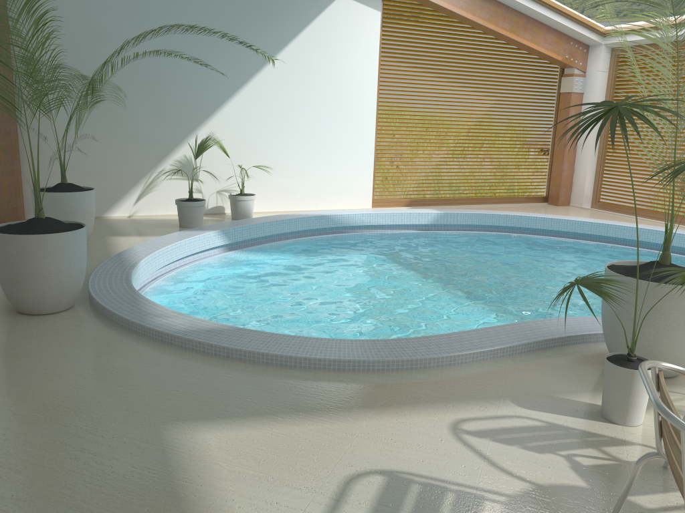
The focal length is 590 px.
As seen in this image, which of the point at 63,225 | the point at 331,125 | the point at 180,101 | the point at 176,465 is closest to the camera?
the point at 176,465

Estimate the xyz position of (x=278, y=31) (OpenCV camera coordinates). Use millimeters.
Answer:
(-980, -3453, 9099)

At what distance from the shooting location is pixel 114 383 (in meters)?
3.41

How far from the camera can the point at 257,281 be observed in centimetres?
658

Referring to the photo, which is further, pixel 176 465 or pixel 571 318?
pixel 571 318

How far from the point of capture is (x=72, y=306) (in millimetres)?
4722

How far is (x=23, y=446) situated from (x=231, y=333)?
59.8 inches

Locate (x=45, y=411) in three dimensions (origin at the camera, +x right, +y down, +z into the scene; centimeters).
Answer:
(-153, 80, 307)

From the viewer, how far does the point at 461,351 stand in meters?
3.87

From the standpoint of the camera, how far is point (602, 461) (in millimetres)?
2789

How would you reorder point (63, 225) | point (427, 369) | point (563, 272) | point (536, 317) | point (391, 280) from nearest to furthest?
point (427, 369) < point (63, 225) < point (536, 317) < point (391, 280) < point (563, 272)

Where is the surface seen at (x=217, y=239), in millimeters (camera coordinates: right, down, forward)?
(-1608, -220, 7646)

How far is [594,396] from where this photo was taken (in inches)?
137

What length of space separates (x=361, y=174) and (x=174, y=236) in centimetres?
405

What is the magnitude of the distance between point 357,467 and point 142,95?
7.31 meters

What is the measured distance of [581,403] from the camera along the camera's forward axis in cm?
337

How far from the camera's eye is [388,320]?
17.9 feet

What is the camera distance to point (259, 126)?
30.5ft

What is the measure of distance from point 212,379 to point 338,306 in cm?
241

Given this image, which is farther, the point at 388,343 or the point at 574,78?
the point at 574,78

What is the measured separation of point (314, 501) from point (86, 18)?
7.76 metres

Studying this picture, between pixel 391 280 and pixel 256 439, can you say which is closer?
pixel 256 439

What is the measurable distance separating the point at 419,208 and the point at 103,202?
5333 millimetres
